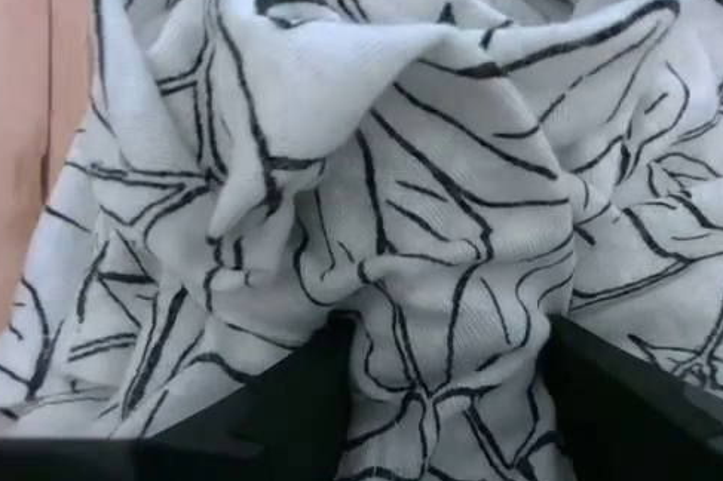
From fingertips to the cloth near (455,164), what's the distance? Round it. Say it as you would aloud.
Two inches.
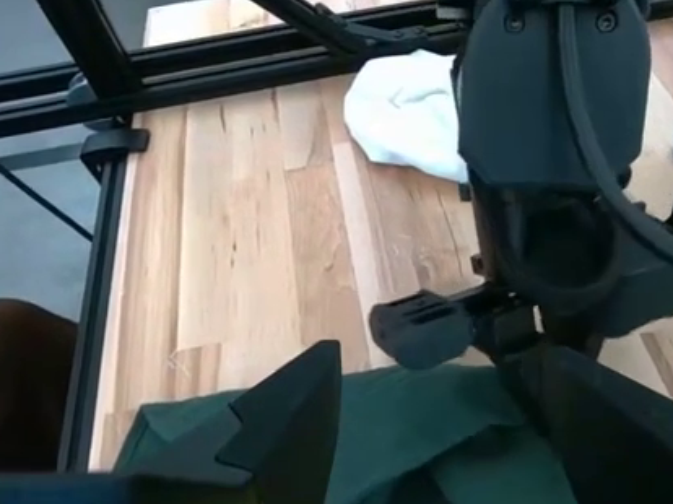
From fingertips to the dark green cloth near (451,491), what's the distance? Round it. Say it as you would aloud.
Eight inches.
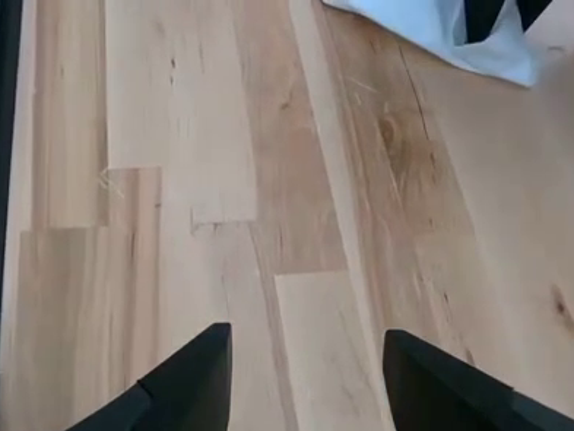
From fingertips to the white cloth near (428,21), what's the distance? Round it. Say it as you would aloud.
Thirteen inches.
